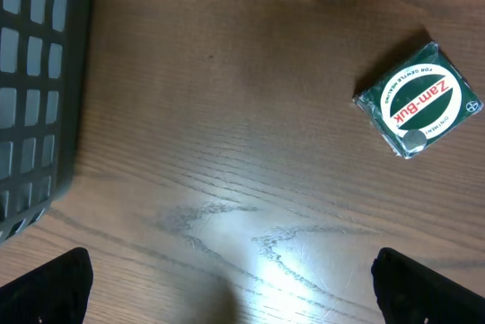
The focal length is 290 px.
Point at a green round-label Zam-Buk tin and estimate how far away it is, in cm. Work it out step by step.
Position in the image: (421, 100)
Edges: (395, 70), (442, 135)
Apparent size = √((442 - 395)² + (135 - 70)²) = 80 px
Real size ≈ 6.1 cm
Depth = focal length · real size / apparent size = 290 · 6.1 / 80 = 22.1 cm
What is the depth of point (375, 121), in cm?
22.5
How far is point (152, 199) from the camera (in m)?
0.29
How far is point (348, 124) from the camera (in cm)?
25.1
